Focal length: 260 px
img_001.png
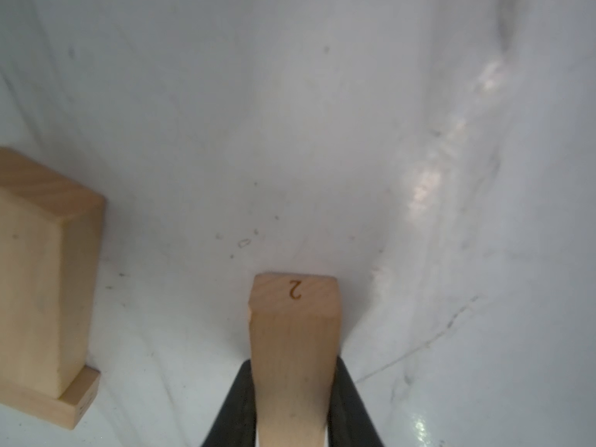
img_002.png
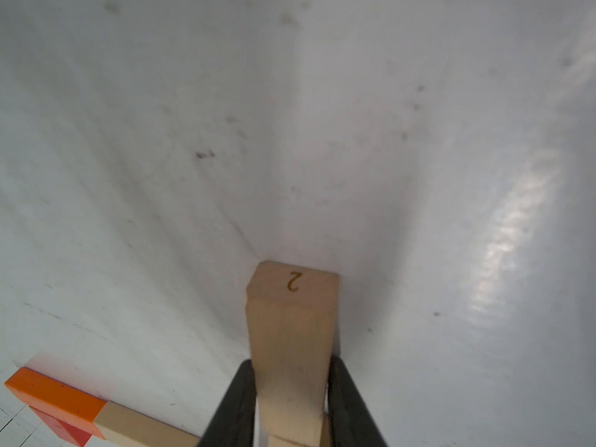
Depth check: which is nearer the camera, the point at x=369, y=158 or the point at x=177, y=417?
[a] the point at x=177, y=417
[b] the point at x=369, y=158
[b] the point at x=369, y=158

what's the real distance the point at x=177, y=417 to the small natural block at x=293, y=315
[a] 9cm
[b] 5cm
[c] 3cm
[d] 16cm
[d] 16cm

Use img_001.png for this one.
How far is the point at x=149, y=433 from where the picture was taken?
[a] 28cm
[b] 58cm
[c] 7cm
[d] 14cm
[d] 14cm

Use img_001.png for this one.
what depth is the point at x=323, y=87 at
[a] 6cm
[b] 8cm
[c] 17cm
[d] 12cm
[a] 6cm

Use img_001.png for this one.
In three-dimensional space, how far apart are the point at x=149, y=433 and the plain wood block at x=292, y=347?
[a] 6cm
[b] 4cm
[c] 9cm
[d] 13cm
[d] 13cm

